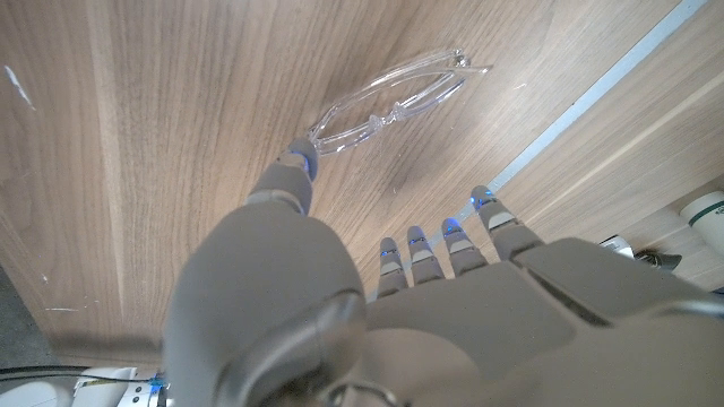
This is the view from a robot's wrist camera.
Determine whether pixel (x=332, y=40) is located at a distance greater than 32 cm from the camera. No
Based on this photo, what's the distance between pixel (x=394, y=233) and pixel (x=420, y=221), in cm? Roughly 3.7 cm in a straight line.
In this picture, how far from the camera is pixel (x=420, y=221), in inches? I'd estimate 12.6 in.
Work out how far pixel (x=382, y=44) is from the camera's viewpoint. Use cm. Around 18.1 cm.
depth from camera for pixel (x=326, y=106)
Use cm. 20.6 cm, roughly.
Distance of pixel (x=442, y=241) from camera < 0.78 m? Yes
